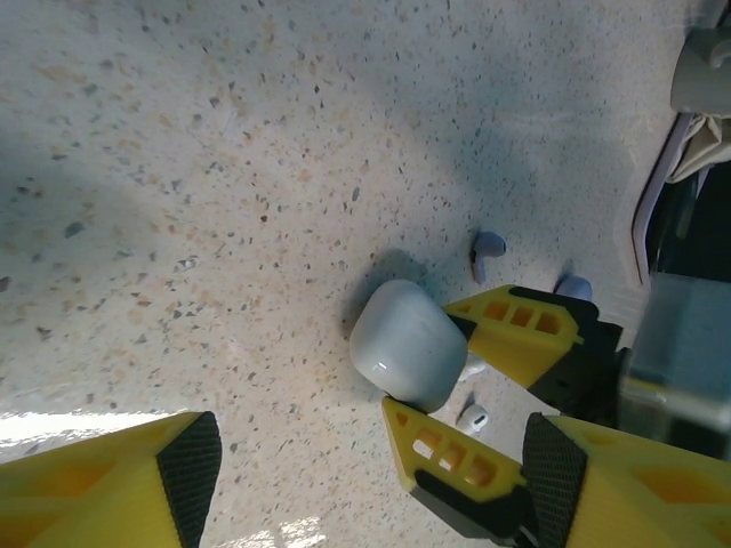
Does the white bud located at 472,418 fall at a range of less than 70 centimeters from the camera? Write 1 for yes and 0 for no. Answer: 1
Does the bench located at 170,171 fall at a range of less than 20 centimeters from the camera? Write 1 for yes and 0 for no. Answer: 1
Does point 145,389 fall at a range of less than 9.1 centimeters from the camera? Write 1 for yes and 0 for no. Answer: 0
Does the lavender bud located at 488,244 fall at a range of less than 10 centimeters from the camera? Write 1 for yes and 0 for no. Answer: 0
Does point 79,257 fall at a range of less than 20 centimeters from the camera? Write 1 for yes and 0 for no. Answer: 1
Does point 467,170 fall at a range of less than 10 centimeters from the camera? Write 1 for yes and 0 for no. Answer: 0
